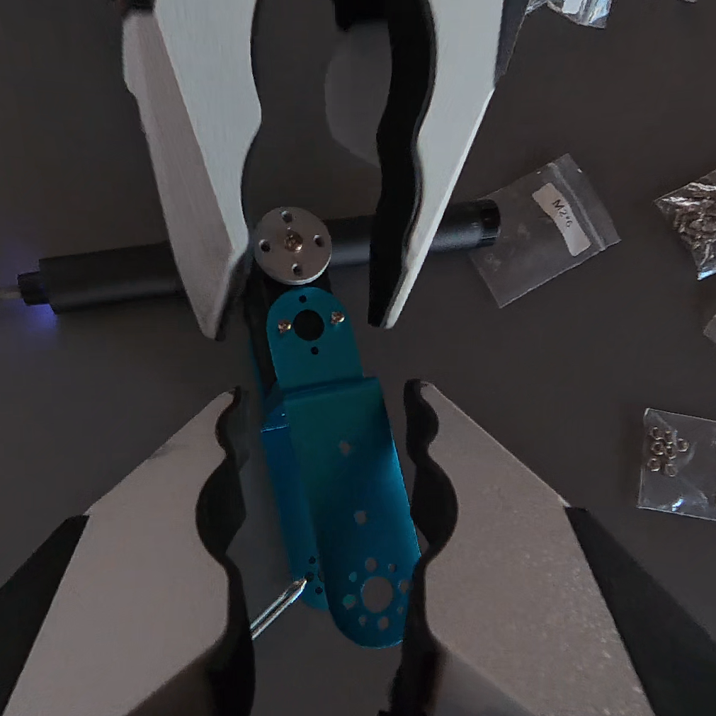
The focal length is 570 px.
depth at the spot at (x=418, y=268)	15.9 cm.
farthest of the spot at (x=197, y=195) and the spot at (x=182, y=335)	The spot at (x=182, y=335).
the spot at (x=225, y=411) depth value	11.9 cm.
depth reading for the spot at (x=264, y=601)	17.2 cm.
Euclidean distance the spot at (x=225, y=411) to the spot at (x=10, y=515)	9.3 cm.
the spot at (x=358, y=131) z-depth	17.8 cm.
